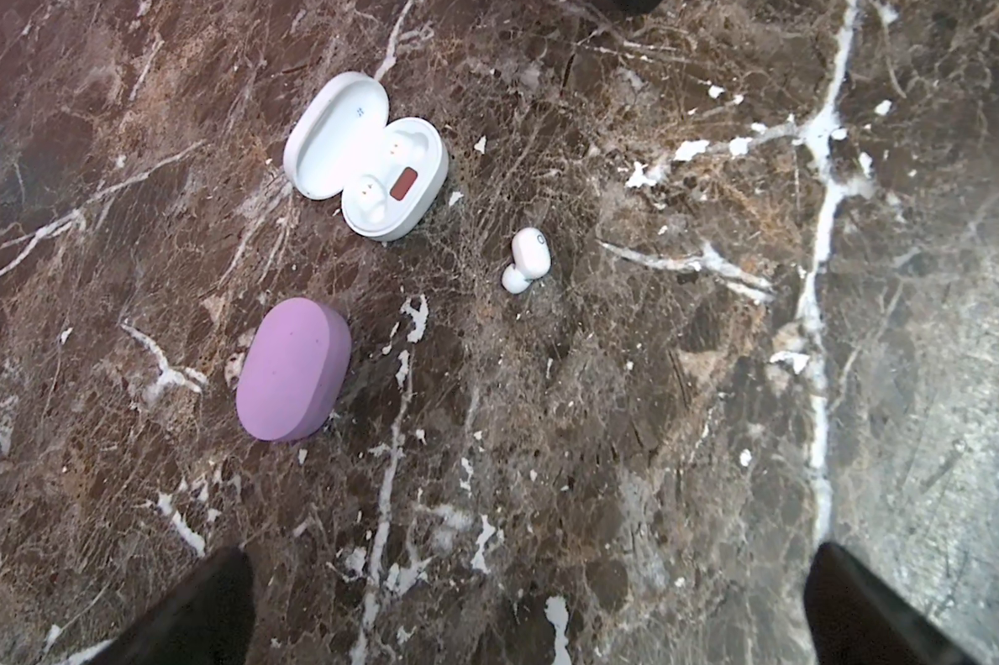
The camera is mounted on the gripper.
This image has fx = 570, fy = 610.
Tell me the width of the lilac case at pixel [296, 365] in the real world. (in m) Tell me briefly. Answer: About 0.044 m across.
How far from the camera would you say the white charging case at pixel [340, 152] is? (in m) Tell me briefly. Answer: 0.266 m from the camera.
